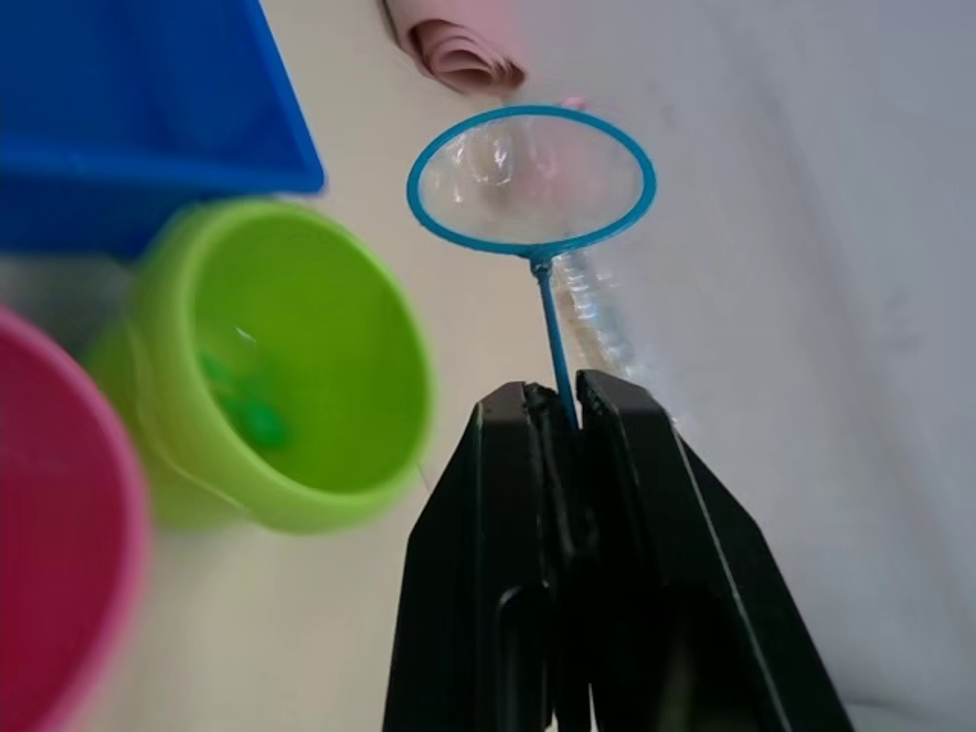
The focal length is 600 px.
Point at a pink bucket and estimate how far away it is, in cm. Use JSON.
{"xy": [55, 404], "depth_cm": 14.0}
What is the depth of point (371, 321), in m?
0.245
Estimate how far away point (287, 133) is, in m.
0.251
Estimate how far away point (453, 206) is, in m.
0.179
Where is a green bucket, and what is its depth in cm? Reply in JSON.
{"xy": [263, 366], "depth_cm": 25.2}
